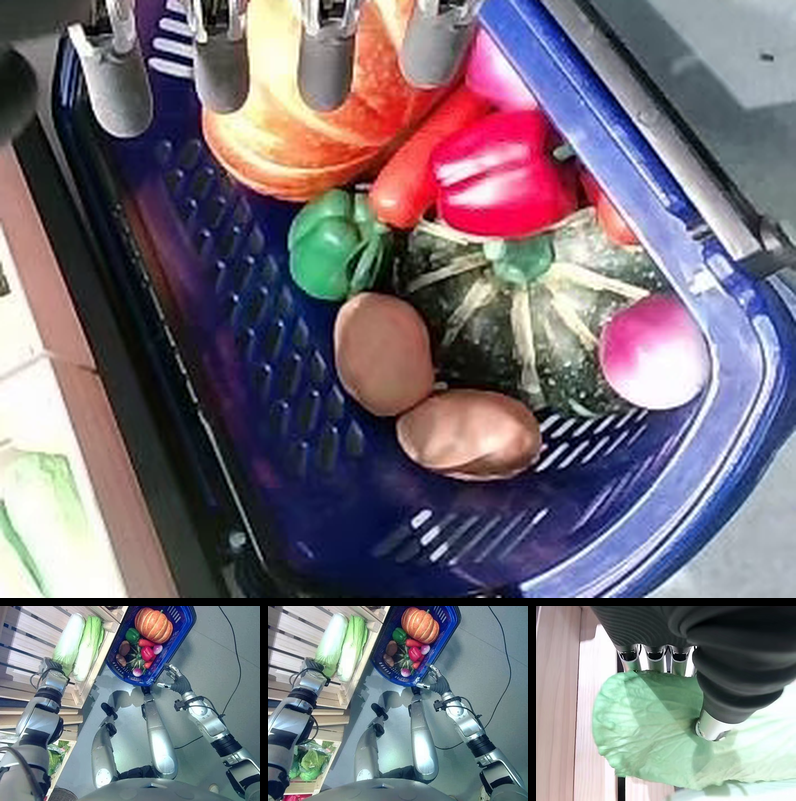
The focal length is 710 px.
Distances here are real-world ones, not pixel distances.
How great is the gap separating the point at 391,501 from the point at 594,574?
179 millimetres

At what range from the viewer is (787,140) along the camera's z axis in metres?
0.656

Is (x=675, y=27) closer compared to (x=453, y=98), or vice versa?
(x=453, y=98)

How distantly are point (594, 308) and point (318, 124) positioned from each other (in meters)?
0.210

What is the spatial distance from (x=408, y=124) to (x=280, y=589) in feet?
0.965

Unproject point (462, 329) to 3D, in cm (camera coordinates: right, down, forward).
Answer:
(4.3, 2.1, 51.6)

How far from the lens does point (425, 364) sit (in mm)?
512

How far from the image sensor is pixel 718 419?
0.982ft

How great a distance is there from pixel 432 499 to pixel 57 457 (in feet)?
0.787

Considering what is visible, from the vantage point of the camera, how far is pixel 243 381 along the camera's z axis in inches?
18.33

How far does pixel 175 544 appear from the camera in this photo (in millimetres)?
368

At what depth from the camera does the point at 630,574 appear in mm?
313

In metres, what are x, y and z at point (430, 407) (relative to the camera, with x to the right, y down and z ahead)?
(0.021, 0.075, 0.507)

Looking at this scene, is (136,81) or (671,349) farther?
(671,349)

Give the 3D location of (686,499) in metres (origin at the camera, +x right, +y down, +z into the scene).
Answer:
(0.109, 0.077, 0.304)

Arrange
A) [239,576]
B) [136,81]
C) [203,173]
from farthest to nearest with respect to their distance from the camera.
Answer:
[203,173] → [239,576] → [136,81]

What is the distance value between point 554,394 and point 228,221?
0.256 meters

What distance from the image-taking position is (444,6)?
6.03 inches

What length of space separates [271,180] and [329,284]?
8.6 centimetres

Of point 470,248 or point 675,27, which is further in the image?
point 675,27

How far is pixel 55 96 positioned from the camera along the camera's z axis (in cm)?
48.1

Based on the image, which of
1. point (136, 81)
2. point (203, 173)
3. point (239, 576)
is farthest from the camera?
point (203, 173)

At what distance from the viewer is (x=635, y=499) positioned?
12.58 inches
